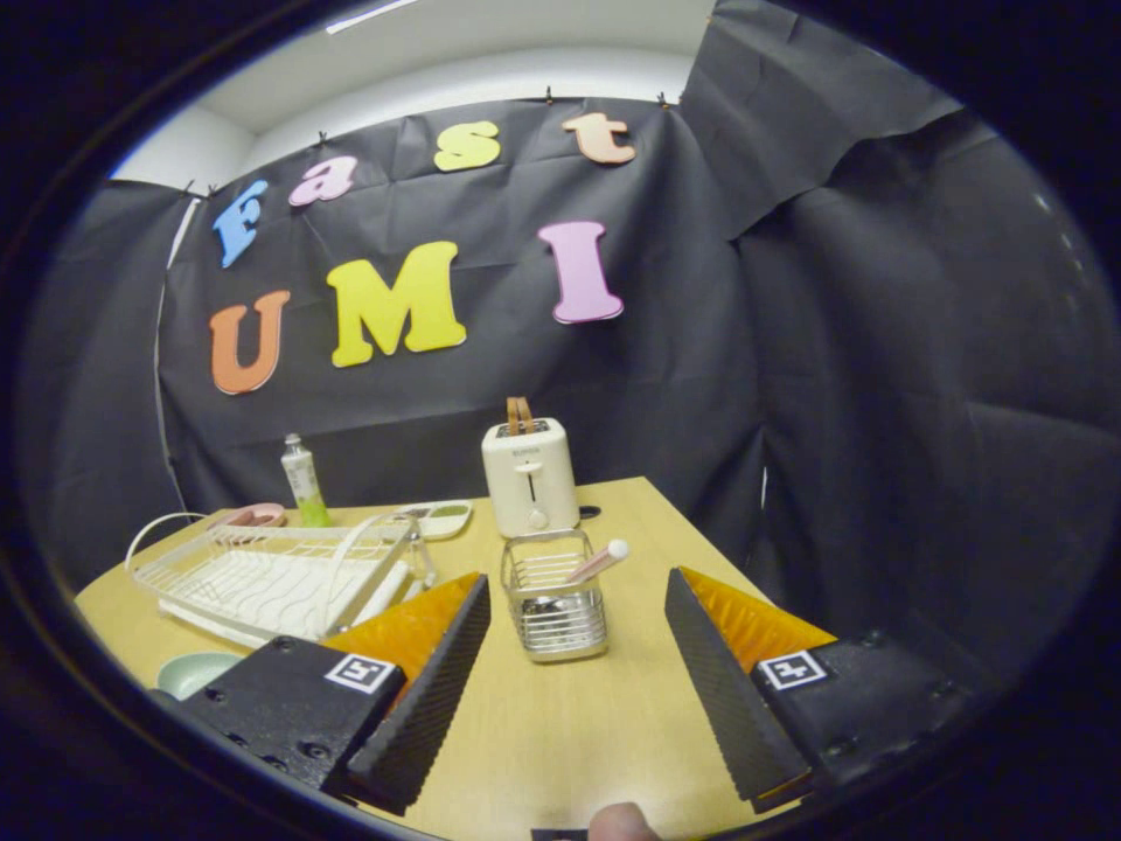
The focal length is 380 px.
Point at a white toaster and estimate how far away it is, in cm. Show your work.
Pixel: (527, 459)
Endpoints: (487, 484), (571, 469)
Apparent size = √((571 - 487)² + (484 - 469)²) = 85 px
Physical size ≈ 11.9 cm
Depth = focal length · physical size / apparent size = 380 · 11.9 / 85 = 53.2 cm
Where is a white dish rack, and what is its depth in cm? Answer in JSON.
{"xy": [298, 579], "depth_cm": 32.9}
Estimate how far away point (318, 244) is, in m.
0.703
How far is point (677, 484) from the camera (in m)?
0.918
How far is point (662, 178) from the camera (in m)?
0.830
